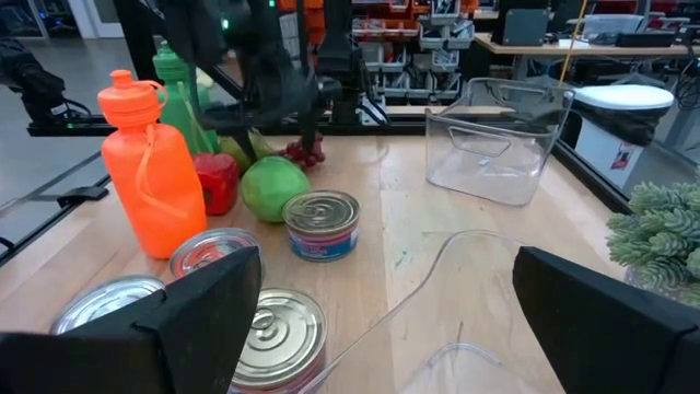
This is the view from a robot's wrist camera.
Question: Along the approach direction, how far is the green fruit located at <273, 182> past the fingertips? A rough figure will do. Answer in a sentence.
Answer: The approach-axis offset between the TCP and the green fruit located at <273, 182> is 30 centimetres.

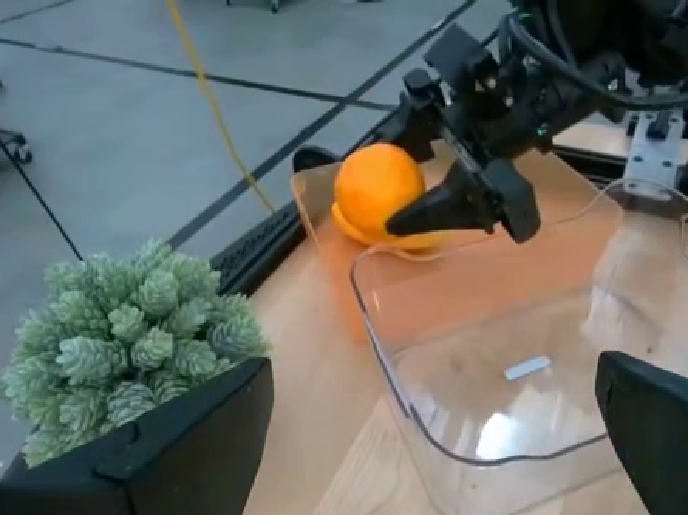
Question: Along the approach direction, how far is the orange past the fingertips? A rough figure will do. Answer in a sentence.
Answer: The approach-axis offset between the TCP and the orange is 27 centimetres.

